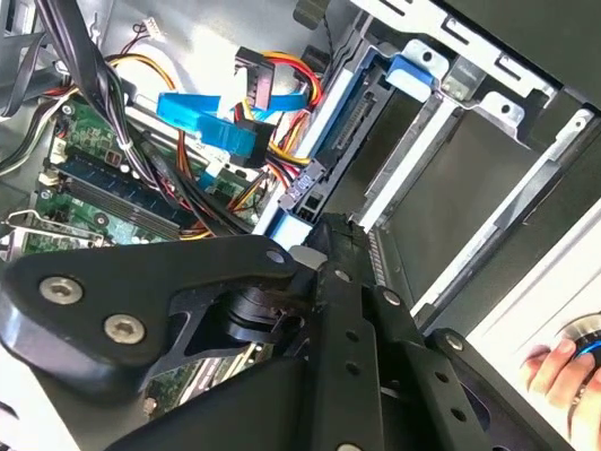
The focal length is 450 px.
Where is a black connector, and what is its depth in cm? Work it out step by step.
Location: (260, 70)
Endpoints: (254, 51), (254, 106)
Apparent span = 106 − 51 = 55 px
Actual span ≈ 2.0 cm
Distance = focal length × actual span ÷ apparent span = 450 × 2.0 ÷ 55 = 16.4 cm
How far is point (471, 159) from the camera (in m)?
0.26
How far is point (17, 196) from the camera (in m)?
0.34
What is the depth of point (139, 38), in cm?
28.7
